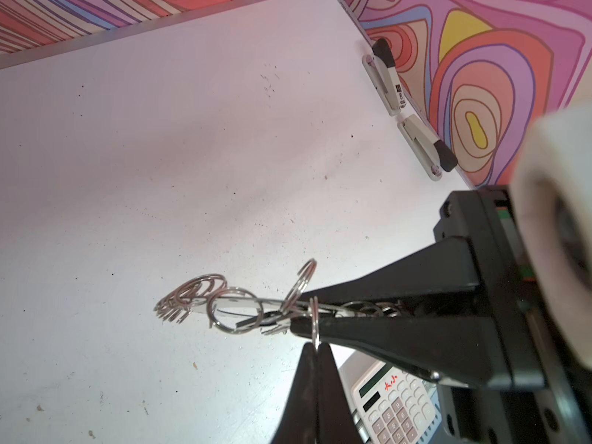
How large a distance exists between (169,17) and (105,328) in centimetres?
52.0

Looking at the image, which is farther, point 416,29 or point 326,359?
point 416,29

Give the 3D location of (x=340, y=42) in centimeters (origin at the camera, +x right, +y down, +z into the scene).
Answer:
(11.0, -40.2, 58.1)

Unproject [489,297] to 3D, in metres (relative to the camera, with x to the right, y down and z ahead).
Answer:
(0.070, 0.025, 0.084)

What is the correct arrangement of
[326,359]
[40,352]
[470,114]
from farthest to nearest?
[470,114] > [40,352] > [326,359]

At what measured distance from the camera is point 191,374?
36.1 cm

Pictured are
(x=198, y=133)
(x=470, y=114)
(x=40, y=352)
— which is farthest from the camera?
(x=470, y=114)

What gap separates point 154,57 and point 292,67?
254 millimetres

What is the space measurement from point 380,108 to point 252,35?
0.314 meters

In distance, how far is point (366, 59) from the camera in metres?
0.574

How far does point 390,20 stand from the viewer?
1.983ft

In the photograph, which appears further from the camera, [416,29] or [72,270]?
[416,29]

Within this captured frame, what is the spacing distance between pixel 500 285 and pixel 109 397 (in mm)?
437

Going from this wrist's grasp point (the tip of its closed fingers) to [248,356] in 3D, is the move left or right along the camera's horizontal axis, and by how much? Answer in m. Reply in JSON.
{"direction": "left", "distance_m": 0.077}

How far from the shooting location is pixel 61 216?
14.48 inches

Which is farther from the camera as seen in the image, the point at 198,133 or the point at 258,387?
the point at 198,133

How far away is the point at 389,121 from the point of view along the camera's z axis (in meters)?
0.562

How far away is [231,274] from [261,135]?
241mm

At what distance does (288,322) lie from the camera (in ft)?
0.385

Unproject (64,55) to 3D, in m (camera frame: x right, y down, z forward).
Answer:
(-0.362, -0.246, 0.419)

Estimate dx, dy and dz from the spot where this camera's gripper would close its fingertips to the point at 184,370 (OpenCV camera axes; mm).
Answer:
(-158, 142, 265)

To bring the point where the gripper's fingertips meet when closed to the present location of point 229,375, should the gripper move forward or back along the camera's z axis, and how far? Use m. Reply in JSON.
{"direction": "forward", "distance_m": 0.276}

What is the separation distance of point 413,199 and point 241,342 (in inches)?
16.86

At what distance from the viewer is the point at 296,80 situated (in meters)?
0.522

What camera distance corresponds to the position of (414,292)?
0.311 ft

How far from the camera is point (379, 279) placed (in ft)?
0.336

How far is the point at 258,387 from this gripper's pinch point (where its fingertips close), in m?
0.338
